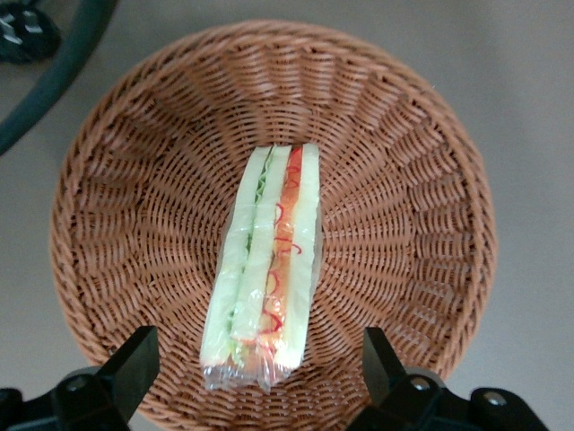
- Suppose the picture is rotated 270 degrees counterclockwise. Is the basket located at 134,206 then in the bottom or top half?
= top
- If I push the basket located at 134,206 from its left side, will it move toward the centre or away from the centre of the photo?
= toward the centre
